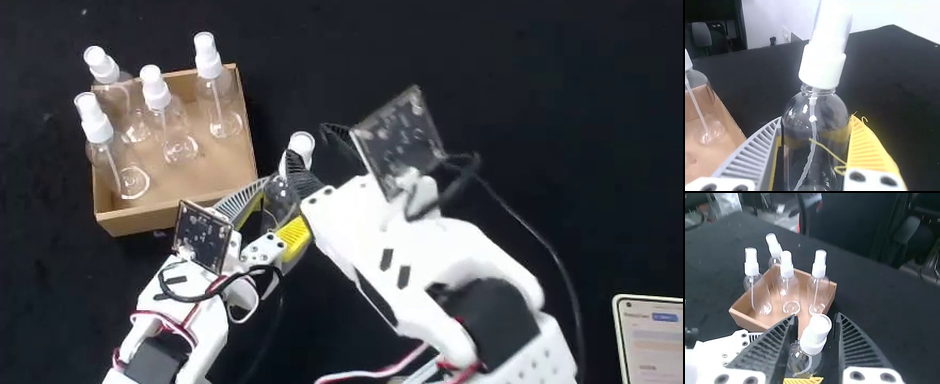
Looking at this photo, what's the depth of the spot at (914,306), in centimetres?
38.6 centimetres.
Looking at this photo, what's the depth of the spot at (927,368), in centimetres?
30.4 centimetres.
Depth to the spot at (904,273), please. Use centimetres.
44.9 centimetres.
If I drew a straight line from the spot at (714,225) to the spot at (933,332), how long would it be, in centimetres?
68.1 centimetres.
